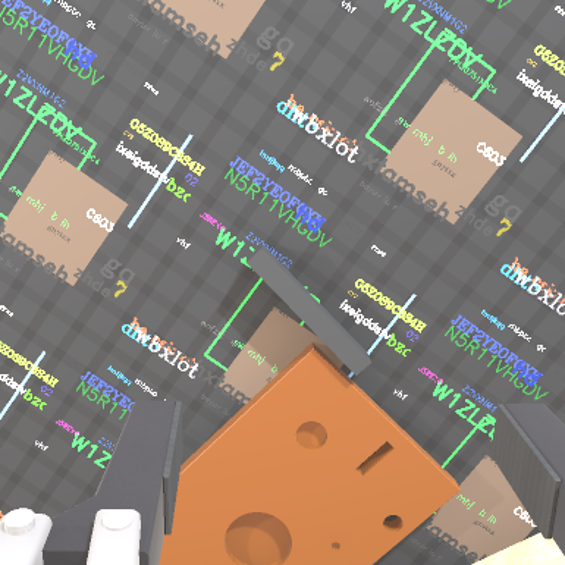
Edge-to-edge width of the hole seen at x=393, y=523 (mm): 12
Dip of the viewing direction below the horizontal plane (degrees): 77
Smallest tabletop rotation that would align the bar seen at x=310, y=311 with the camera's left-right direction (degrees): 47
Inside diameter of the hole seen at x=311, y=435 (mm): 19
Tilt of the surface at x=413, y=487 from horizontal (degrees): 0
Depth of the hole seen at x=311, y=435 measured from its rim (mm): 5
